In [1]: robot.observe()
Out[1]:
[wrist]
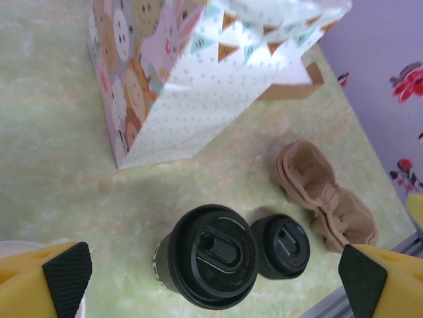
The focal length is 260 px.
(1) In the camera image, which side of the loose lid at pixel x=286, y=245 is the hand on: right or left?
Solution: left
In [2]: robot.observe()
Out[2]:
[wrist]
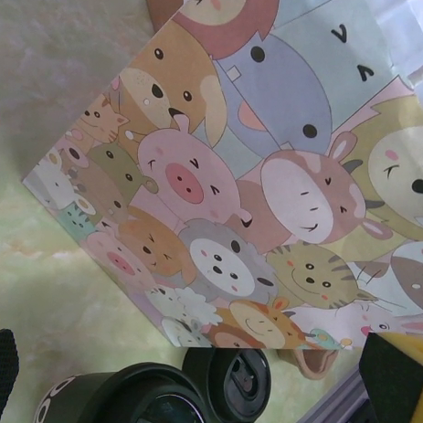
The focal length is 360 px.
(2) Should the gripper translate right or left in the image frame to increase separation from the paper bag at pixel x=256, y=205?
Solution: left
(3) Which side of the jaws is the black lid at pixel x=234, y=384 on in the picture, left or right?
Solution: right
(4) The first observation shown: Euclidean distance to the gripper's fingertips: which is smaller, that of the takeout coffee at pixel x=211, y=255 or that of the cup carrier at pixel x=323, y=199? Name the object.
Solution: takeout coffee
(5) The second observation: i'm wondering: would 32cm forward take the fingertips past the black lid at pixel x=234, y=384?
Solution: Yes
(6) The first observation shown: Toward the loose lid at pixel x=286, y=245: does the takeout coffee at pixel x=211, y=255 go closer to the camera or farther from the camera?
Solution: farther
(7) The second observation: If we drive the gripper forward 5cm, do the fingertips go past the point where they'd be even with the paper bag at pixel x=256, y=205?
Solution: No
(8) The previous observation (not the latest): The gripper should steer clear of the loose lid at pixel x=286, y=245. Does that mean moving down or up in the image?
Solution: up
